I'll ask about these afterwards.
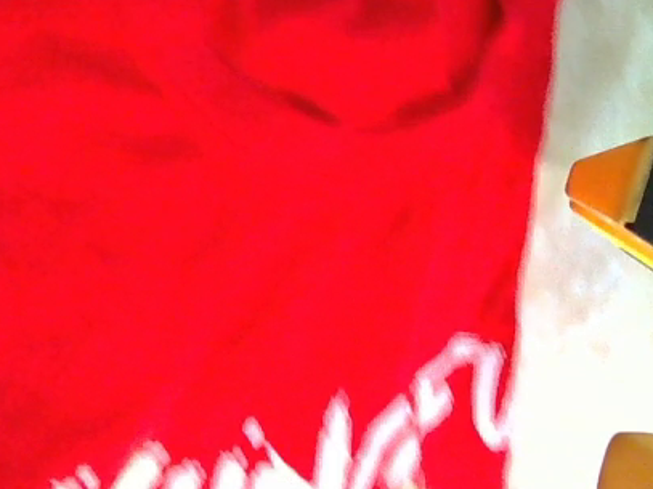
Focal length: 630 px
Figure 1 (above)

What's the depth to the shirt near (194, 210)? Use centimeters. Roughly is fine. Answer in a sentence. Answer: The depth is 19 cm.
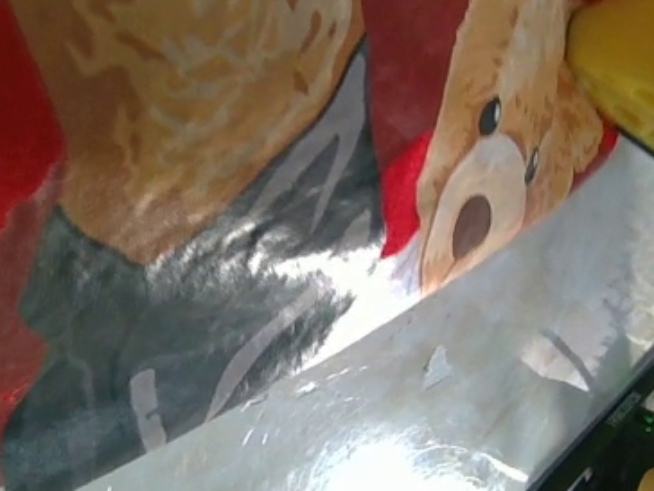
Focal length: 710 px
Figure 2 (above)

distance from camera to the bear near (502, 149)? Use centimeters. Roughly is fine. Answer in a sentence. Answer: It's roughly 18 cm from the lens.
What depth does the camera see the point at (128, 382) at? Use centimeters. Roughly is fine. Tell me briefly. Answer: Roughly 12 cm.
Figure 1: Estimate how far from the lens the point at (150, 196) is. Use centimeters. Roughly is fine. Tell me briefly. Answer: 18 cm.
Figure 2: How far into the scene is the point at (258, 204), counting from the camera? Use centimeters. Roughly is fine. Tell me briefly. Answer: Approximately 12 cm.
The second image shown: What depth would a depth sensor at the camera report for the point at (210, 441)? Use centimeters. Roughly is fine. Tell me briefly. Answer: 14 cm, roughly.
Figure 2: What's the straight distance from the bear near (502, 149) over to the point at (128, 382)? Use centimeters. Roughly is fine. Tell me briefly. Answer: About 11 cm, straight-line.
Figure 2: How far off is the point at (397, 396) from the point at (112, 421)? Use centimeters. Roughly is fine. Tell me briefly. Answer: Straight line: 10 cm.
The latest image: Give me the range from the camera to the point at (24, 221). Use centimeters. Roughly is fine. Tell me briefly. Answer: Depth: 9 cm.
